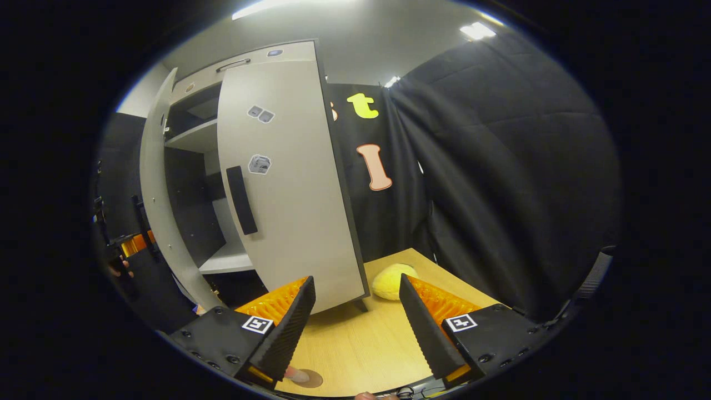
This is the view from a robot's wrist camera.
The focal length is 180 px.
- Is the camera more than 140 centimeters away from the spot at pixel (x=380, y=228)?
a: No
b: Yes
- a
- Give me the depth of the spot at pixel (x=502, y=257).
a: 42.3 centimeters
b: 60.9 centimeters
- b
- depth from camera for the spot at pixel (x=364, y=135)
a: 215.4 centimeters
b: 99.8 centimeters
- b
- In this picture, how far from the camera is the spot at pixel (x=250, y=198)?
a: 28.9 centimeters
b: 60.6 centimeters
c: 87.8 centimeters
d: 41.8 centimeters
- a
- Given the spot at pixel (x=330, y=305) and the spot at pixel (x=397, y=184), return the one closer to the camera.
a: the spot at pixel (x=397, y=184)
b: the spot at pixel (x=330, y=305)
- b
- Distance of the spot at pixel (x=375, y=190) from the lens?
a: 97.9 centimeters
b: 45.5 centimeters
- a
